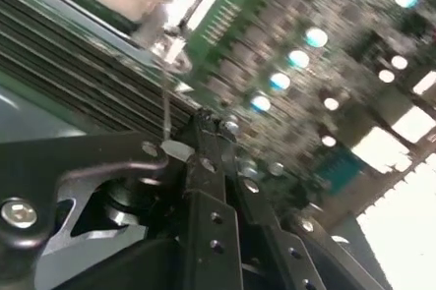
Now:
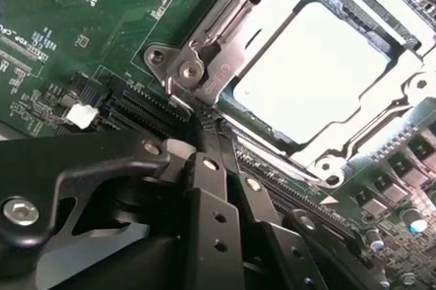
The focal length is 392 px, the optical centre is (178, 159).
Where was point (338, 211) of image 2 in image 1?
[194, 99]
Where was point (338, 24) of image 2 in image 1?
out of view
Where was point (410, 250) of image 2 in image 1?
[269, 137]
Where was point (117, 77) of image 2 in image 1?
out of view
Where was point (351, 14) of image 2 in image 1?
out of view
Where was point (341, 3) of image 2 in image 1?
out of view
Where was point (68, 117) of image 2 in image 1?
out of view
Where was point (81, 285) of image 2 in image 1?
on the gripper
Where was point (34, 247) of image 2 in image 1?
on the gripper
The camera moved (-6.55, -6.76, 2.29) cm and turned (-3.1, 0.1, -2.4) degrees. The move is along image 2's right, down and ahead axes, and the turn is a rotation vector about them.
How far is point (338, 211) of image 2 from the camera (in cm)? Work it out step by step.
Match in image 1: (194, 99)
Lens distortion: small
Corrected for the turn = (194, 99) rotated by (3.1, -0.1, 2.4) degrees = (196, 78)
Disparity in x = 196 - 338 = -142 px
Pixels from centre = 196 - 178 = 18 px
Depth = (focal length · move right - pixels from centre · move ahead) / disparity = (392 · (-6.55) - 18 · 2.29) / (-142) = (-2567.6 - 41.22) / (-142) = -2608.82 / (-142) = 18.4 cm
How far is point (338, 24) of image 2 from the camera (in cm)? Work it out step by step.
Match in image 1: out of view, so can't triangulate
Depth ≈ 12.7 cm
